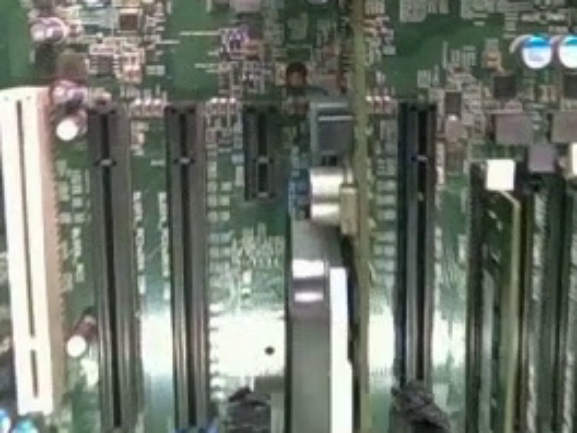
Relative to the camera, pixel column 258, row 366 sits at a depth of 242mm.
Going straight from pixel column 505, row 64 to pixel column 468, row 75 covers 10mm.
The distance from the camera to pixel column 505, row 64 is 225mm.
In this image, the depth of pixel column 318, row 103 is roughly 173mm.
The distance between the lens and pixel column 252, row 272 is 236mm.
